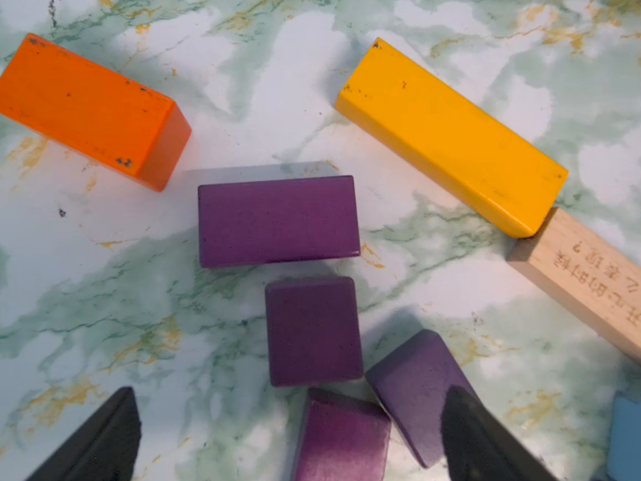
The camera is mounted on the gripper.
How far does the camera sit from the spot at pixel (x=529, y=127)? 0.171 meters.
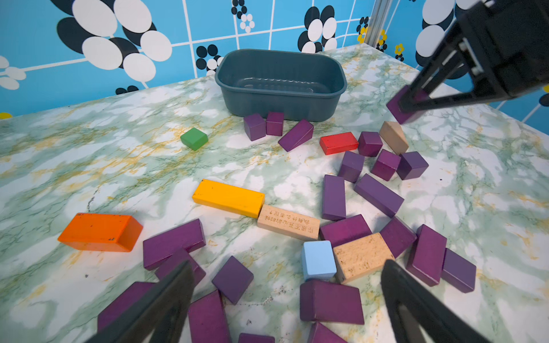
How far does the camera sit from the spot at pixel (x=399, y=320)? 0.081 meters.
